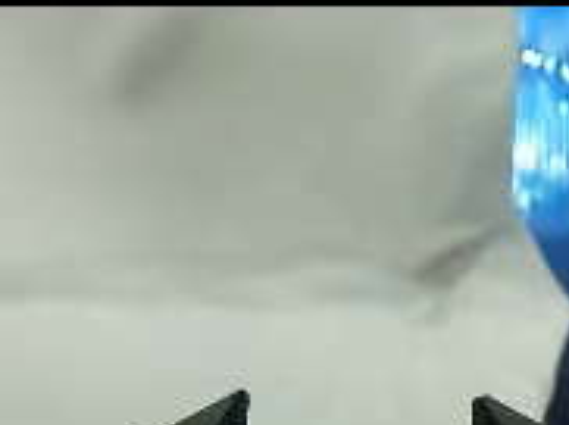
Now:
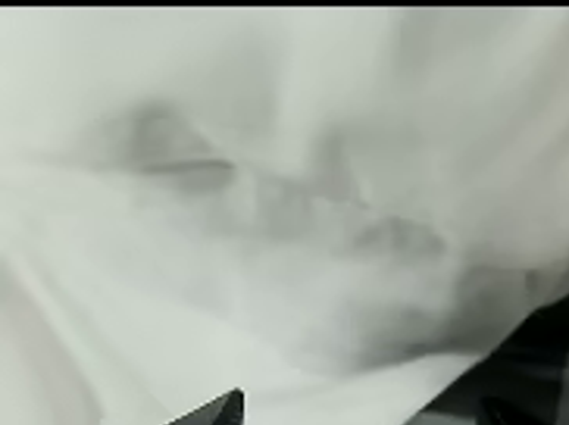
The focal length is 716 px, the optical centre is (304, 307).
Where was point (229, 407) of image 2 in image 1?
on the gripper
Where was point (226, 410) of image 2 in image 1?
on the gripper
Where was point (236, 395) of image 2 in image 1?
on the gripper
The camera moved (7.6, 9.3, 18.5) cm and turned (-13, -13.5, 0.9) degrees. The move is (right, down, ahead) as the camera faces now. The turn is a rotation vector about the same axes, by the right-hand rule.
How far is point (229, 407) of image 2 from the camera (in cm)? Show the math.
Same point in image 1: it moves with the camera, so can't triangulate
Estimated depth: about 15.8 cm
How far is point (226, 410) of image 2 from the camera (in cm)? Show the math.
Same point in image 1: it moves with the camera, so can't triangulate
Estimated depth: about 15.5 cm
